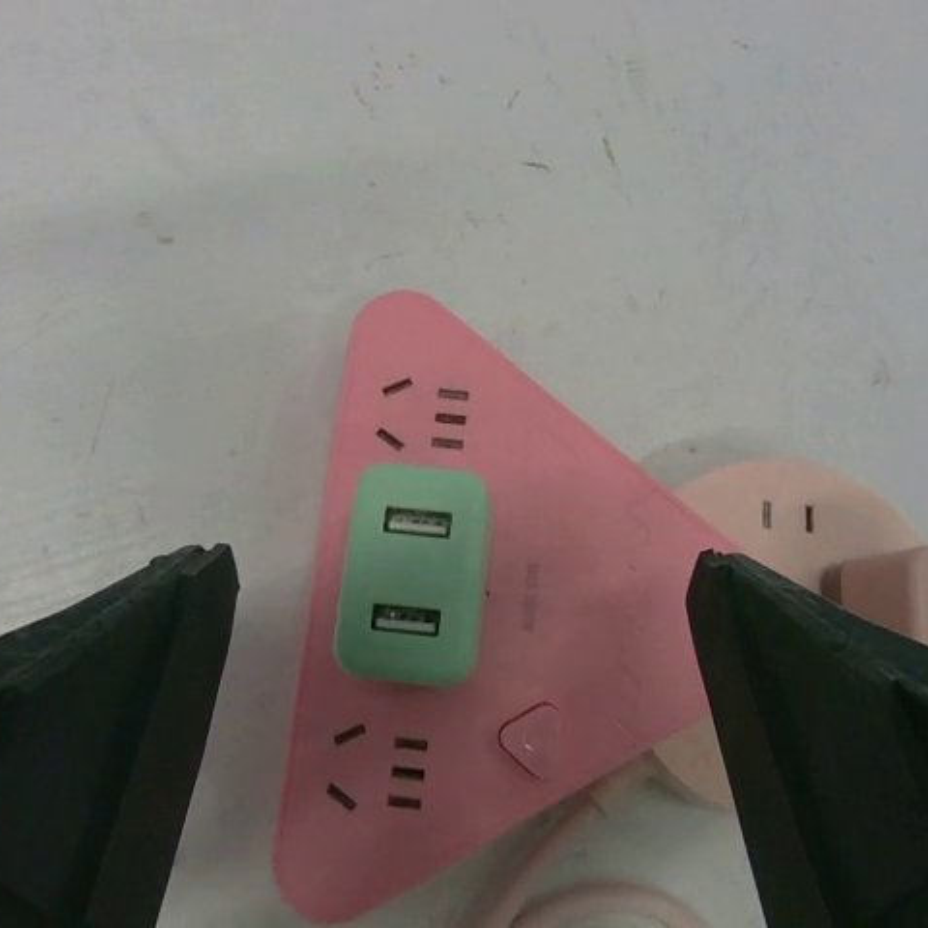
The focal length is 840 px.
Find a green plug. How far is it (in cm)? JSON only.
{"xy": [422, 511], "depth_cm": 15.6}
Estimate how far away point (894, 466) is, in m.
0.306
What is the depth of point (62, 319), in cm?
21.9
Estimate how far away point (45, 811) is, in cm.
8.5
